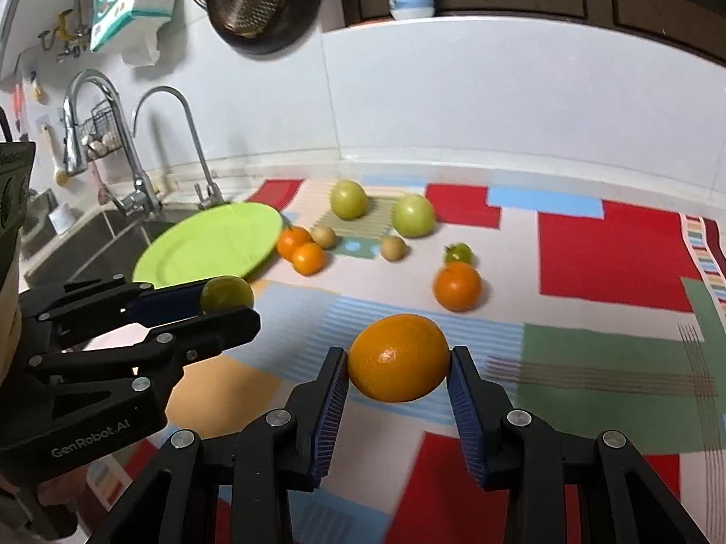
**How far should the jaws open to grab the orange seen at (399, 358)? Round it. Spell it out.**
three centimetres

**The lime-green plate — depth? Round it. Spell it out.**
forty-one centimetres

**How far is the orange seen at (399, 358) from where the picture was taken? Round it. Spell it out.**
ten centimetres

